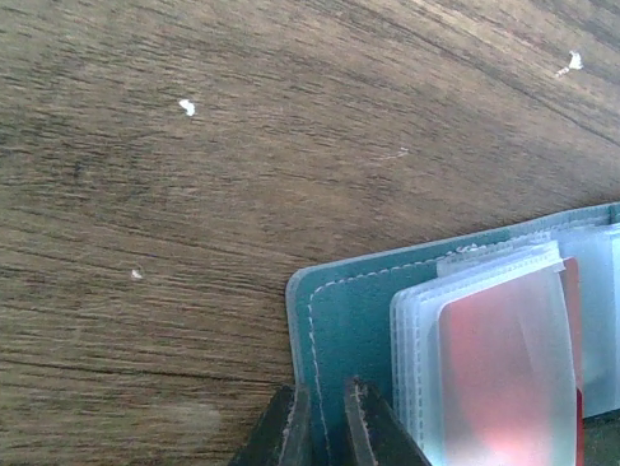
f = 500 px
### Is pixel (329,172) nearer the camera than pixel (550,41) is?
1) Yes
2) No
1

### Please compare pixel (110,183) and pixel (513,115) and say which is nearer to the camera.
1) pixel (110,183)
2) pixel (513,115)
1

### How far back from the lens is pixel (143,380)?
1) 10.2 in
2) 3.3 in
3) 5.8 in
2

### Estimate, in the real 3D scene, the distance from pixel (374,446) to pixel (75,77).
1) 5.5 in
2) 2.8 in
2

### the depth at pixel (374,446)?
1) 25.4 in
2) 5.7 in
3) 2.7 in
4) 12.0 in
3

